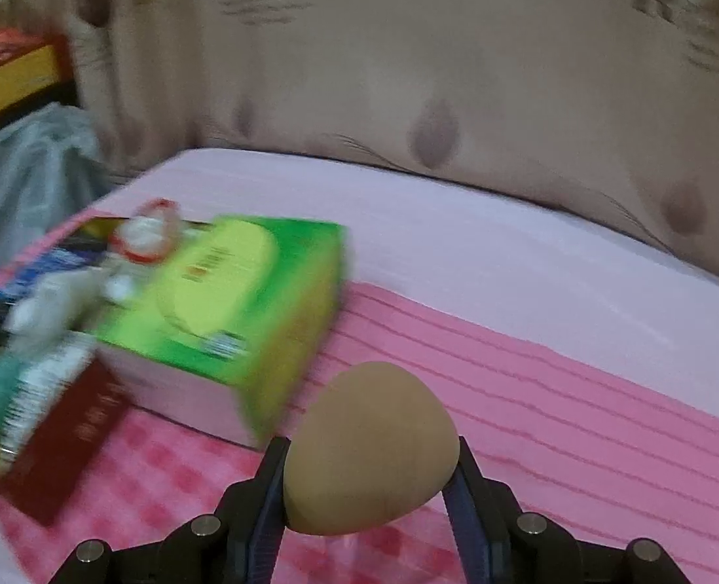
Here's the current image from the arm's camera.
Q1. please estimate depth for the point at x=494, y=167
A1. Roughly 39.9 centimeters from the viewpoint.

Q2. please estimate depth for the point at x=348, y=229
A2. Roughly 36.9 centimeters from the viewpoint.

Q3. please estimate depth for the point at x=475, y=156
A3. Roughly 40.3 centimeters from the viewpoint.

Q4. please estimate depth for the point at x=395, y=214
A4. Roughly 38.8 centimeters from the viewpoint.

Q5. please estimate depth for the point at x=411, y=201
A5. Roughly 40.9 centimeters from the viewpoint.

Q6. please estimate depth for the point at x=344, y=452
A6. Roughly 9.1 centimeters from the viewpoint.

